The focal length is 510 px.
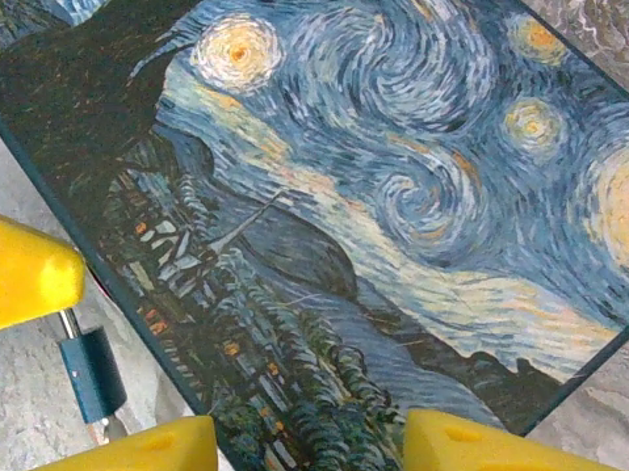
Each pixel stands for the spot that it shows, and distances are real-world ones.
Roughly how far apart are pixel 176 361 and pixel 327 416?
35 mm

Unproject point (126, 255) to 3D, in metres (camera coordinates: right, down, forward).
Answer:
(-0.044, 0.005, 0.118)

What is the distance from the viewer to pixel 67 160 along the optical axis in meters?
0.12

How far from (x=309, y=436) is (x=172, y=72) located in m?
0.10

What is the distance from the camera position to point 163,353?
11.1 centimetres

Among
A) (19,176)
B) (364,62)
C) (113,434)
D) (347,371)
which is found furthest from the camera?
(19,176)

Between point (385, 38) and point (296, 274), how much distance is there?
67mm

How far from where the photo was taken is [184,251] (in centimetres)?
11.8

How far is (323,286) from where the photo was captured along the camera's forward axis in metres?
0.12

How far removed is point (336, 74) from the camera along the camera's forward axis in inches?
5.16

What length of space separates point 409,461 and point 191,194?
2.95 inches

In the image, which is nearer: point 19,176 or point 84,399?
point 84,399

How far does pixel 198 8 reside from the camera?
138 millimetres

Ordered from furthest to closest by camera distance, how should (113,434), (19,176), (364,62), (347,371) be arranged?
(19,176), (113,434), (364,62), (347,371)

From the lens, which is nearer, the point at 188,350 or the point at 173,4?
the point at 188,350

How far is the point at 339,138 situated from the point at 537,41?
0.191ft

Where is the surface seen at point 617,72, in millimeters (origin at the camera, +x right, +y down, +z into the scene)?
(127, -68, 216)

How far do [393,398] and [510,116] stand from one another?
74mm

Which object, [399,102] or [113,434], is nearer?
[399,102]

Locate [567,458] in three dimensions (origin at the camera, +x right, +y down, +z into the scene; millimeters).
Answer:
(36, 31, 72)

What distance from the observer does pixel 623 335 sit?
111mm

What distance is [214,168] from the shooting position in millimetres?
124

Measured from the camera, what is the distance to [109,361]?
14.5 centimetres
